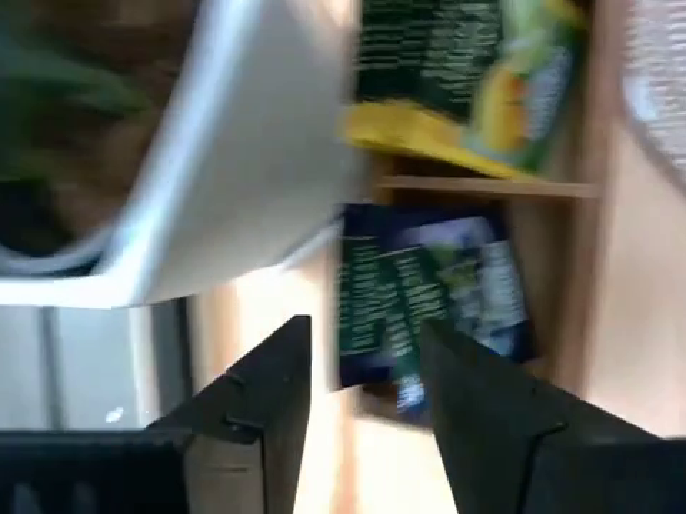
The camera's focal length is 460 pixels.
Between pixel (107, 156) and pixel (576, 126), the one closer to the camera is pixel (107, 156).
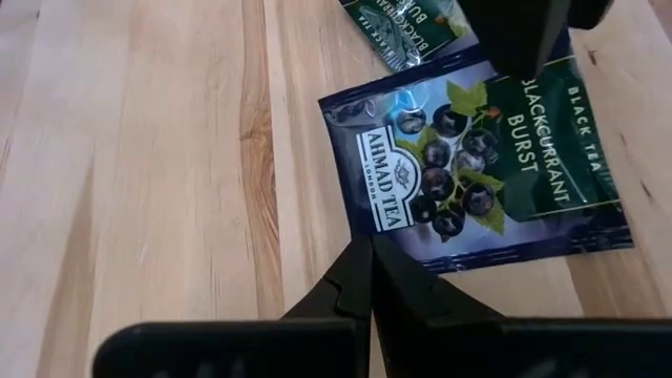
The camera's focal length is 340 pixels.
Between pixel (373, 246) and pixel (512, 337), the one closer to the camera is pixel (512, 337).
